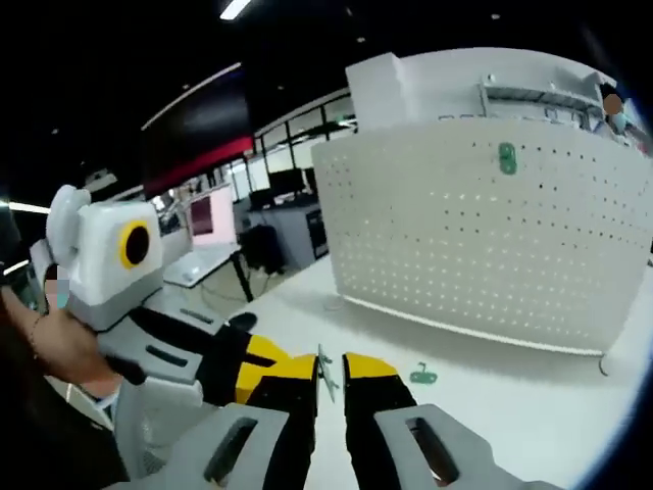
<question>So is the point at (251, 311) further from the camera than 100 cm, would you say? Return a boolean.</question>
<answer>False</answer>
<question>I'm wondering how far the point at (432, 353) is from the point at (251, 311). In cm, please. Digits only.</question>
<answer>46.4</answer>
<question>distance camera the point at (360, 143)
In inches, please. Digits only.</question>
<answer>13.7</answer>
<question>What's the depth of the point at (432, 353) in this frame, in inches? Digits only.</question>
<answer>12.8</answer>
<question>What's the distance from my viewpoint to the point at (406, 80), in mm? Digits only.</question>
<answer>1933</answer>
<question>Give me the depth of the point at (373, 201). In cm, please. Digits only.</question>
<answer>38.2</answer>
